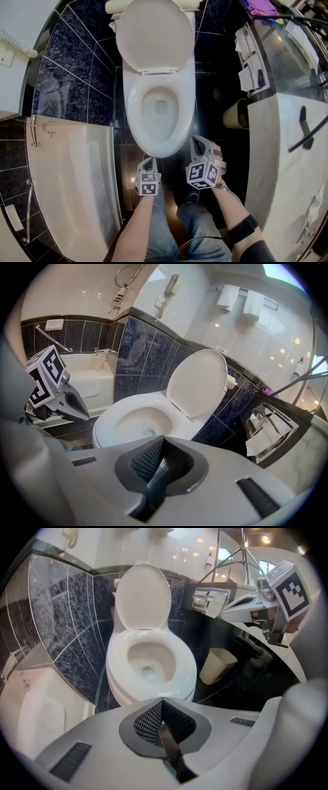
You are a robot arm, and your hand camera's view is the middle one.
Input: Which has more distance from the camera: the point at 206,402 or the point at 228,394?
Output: the point at 228,394
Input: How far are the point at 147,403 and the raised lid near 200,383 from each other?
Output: 35.4 cm
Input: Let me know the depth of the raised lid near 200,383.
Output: 45.6 cm
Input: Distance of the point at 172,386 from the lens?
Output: 56.1 cm
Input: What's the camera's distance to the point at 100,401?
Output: 57.0 cm
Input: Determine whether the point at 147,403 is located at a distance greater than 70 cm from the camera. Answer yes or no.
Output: no
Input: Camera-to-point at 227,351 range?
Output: 45.7 cm
